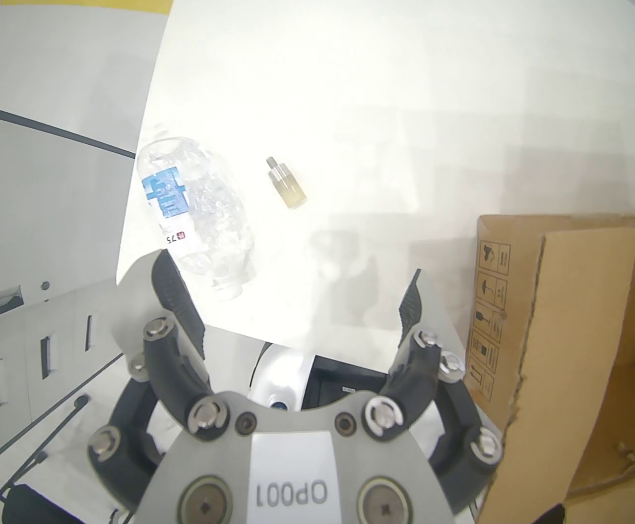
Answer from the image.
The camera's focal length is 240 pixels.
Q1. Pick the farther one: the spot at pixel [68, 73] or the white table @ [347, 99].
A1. The spot at pixel [68, 73] is the more distant one.

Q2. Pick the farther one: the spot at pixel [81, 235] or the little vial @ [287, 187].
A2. The spot at pixel [81, 235] is the more distant one.

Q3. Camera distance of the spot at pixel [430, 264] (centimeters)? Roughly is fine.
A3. It's about 30 cm away.

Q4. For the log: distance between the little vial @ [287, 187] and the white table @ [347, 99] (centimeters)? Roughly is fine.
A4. approx 12 cm

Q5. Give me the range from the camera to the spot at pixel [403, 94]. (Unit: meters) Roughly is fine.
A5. Estimated at 0.26 m.

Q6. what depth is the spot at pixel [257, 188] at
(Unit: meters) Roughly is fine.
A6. The camera is 0.29 m from the spot at pixel [257, 188].

